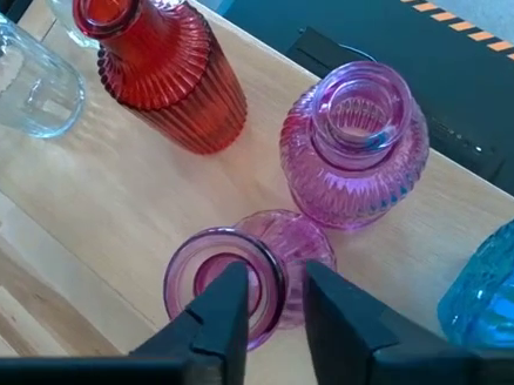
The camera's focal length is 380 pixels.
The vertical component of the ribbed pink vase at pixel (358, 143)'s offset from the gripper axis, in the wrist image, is 3.0 cm up.
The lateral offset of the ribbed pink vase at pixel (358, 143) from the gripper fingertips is 3.2 cm to the right.
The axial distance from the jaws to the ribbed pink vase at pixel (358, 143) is 4.0 cm.
